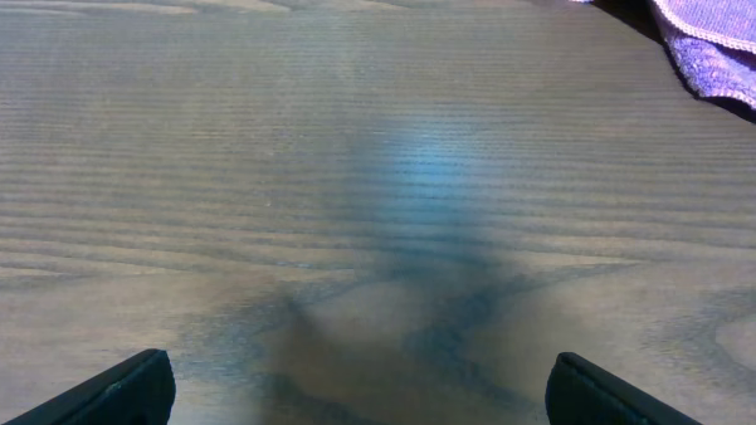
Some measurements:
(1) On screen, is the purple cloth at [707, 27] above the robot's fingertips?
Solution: yes
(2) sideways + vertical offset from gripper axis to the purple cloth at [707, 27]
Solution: 20 cm to the right, 7 cm up
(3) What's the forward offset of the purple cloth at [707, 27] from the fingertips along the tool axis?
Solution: 18 cm
